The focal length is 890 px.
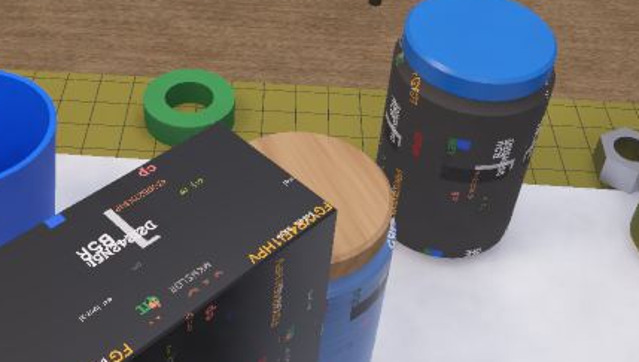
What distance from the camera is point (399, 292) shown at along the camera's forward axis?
510 millimetres

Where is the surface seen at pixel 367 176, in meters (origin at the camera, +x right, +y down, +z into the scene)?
(0.021, -0.002, 0.389)

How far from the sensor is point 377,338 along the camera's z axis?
48.7cm

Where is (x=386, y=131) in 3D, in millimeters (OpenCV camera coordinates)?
(38, -28, 498)

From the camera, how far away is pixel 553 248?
54.3 cm

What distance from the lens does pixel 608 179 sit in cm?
58.3

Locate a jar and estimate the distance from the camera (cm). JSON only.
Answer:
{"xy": [463, 119], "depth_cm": 44.8}

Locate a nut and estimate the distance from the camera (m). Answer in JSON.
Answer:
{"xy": [629, 149], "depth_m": 0.598}

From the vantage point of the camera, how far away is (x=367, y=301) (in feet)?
1.26

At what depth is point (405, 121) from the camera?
0.47 m

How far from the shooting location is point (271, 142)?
400 mm

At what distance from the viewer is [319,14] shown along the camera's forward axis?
181.2 centimetres
